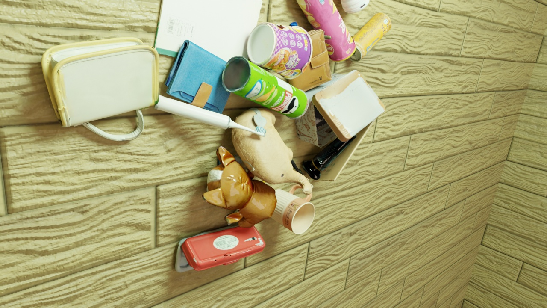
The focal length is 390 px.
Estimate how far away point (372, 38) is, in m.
1.012
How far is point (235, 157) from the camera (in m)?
0.858
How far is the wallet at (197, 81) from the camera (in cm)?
74.9
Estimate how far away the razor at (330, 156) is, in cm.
104.7
